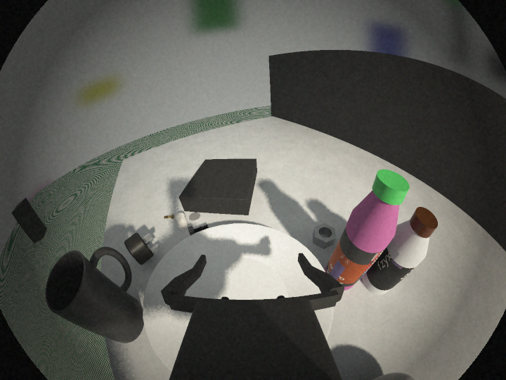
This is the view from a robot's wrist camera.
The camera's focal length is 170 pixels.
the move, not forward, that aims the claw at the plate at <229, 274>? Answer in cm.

left 2.9 and down 4.9

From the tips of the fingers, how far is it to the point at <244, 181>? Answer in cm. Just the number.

17.9

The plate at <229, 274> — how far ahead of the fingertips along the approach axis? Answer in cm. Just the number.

4.2

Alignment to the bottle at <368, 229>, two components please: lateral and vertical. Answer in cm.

right 9.3 and up 4.1

